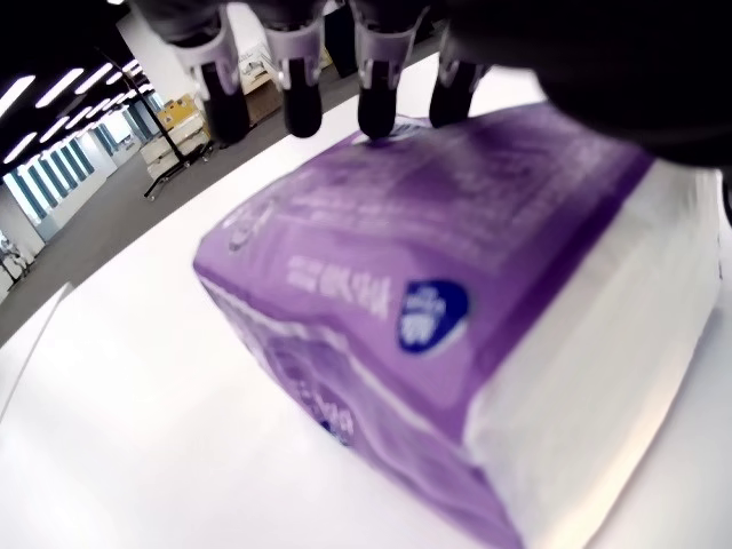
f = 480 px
The camera is separated from the surface at <203, 223> by 47.1cm.
In the depth comparison of the surface at <292, 158> and the surface at <356, 458>, the closer one is the surface at <356, 458>.
The actual distance between the surface at <356, 458> and the surface at <292, 158> is close to 38.5cm.
